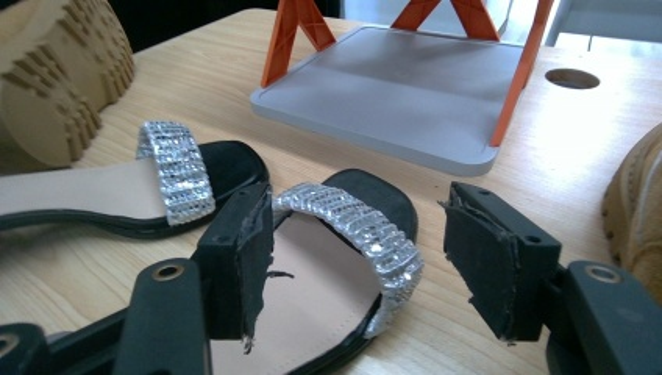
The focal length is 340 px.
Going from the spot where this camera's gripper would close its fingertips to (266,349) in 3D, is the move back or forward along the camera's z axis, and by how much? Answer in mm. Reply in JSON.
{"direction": "forward", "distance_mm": 36}

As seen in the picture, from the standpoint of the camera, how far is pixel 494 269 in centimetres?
7.9

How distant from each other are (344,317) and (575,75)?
1.233ft

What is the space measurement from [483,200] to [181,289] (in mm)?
74

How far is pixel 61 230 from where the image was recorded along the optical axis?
0.243 m

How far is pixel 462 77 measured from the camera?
355 millimetres

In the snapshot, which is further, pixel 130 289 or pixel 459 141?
pixel 459 141

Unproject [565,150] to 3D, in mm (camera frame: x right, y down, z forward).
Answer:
(188, -29, 269)

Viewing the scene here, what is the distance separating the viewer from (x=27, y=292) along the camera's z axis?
0.206m

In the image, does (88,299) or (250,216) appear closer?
(250,216)

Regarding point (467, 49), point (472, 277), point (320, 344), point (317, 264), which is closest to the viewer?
point (472, 277)

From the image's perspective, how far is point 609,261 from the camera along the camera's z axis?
0.636 feet

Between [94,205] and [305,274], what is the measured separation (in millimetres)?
155

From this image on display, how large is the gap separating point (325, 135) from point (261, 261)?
23.0 cm

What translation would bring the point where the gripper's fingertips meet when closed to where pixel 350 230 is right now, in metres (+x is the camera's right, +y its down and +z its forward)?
(0.001, 0.014, 0.046)

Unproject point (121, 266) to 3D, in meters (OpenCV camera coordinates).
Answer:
(-0.134, 0.051, 0.216)

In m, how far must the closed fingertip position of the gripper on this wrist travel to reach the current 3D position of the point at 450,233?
0.030

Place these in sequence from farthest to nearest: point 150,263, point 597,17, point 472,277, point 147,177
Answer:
1. point 597,17
2. point 147,177
3. point 150,263
4. point 472,277

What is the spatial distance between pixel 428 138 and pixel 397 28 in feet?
0.868

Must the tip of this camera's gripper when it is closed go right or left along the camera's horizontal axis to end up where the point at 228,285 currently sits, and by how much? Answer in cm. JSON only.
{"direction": "left", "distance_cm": 3.0}

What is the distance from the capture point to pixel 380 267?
0.149 metres

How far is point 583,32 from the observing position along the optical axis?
1.367 m

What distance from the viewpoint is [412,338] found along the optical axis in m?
0.170

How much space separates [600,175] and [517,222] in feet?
0.751

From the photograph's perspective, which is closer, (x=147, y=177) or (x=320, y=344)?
(x=320, y=344)

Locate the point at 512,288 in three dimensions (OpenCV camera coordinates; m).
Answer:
(0.039, 0.022, 0.072)

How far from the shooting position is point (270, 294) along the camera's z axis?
0.567ft
